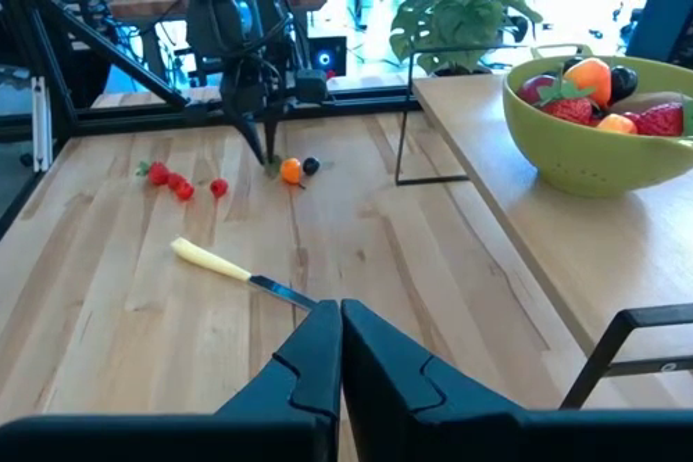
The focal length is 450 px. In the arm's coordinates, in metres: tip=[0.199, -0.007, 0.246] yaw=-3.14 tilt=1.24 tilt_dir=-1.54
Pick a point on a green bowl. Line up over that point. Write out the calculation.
Green bowl: pixel (599, 154)
Spot straight below the gripper: below the picture
Offset right in the picture ≈ 0.172 m
Offset up in the picture ≈ 0.187 m
Picture right, in the arm's axes = (cos(yaw), sin(yaw)) = (cos(-3.14), sin(-3.14)) = (-1.000, -0.002)
Picture up, in the arm's axes = (-sin(yaw), cos(yaw)) = (0.002, -1.000)
Move = offset right × picture right + offset up × picture up = 0.172 × (-1.000, -0.002) + 0.187 × (0.002, -1.000) = (-0.172, -0.187) m
New position = tip + move = (0.199, -0.007) + (-0.172, -0.187) = (0.027, -0.194) m
Length of the move = √((-0.172)² + (-0.187)²) = 0.254 m
Already lined up (within 0.02 m)? 0.254 ≥ 0.02, so no
